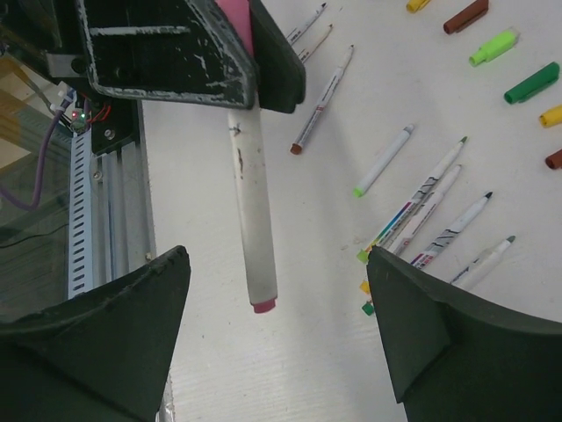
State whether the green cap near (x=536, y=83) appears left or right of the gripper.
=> right
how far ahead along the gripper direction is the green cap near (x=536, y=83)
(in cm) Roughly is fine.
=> 17 centimeters
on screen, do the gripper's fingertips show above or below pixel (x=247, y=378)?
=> above
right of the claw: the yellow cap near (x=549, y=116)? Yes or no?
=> yes
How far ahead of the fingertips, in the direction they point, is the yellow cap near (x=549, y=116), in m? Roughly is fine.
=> 0.14 meters
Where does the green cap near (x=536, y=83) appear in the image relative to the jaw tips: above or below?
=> above
